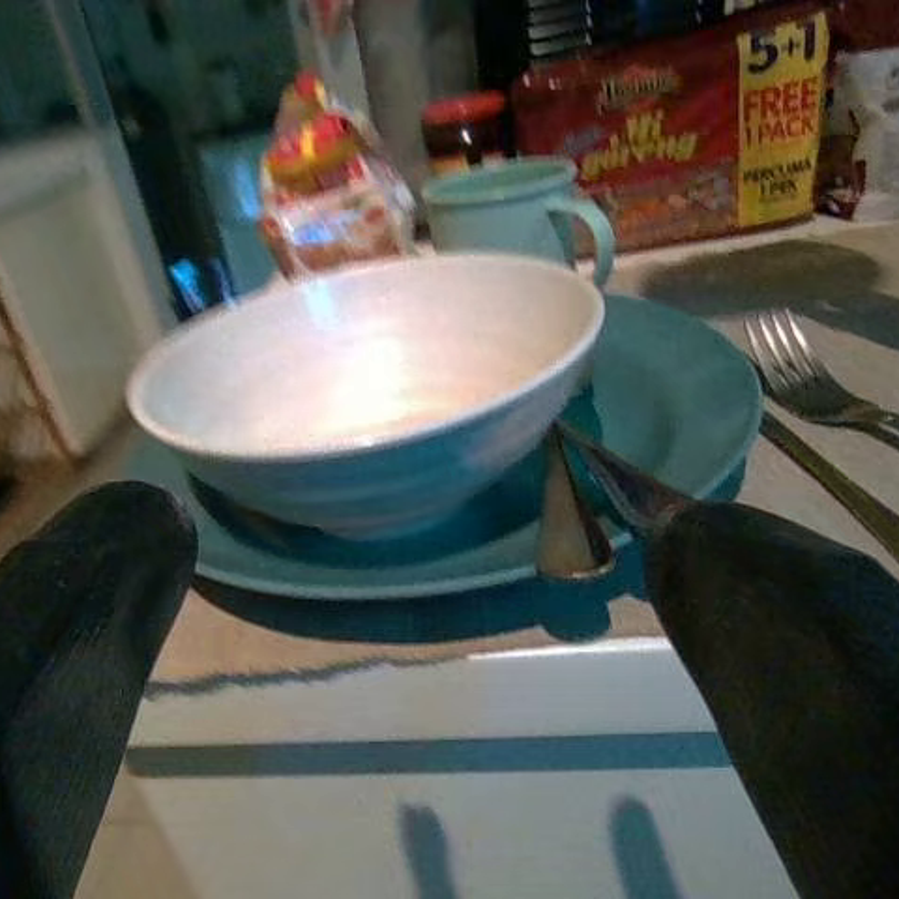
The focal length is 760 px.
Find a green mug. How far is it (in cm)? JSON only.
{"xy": [514, 212], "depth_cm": 38.1}
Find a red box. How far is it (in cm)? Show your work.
Location: (675, 117)
Edge pixels: (664, 39), (703, 236)
Apparent size = √((703 - 664)² + (236 - 39)²) = 201 px
True size ≈ 12.1 cm
Depth = focal length × true size / apparent size = 760 × 12.1 / 201 = 45.8 cm
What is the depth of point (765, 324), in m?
0.33
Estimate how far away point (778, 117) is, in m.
0.46
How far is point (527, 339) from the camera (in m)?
0.27
